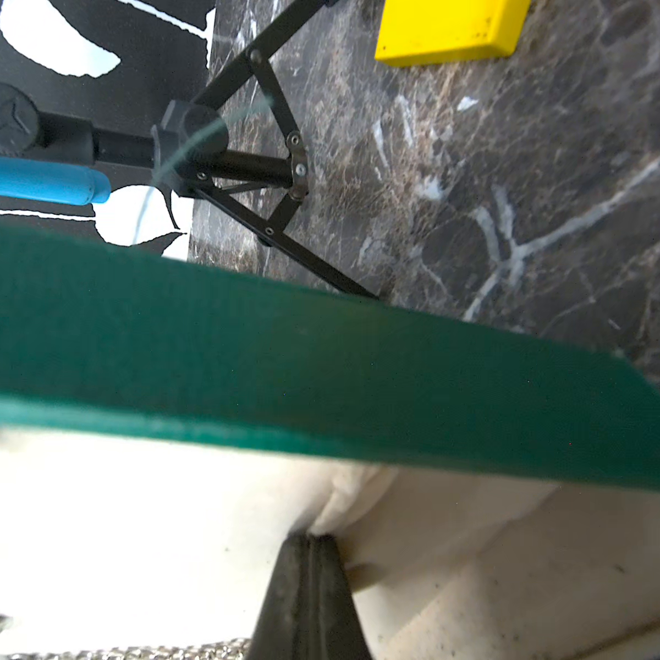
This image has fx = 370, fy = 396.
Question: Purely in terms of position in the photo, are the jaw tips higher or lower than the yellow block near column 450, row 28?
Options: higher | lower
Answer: lower

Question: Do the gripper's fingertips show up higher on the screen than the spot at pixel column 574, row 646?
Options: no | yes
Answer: yes

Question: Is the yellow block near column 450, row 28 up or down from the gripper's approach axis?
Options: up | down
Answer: up

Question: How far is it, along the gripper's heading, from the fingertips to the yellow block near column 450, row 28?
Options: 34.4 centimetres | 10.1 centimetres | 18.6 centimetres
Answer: 10.1 centimetres

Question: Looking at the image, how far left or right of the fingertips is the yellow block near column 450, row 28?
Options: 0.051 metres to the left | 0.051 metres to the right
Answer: 0.051 metres to the right

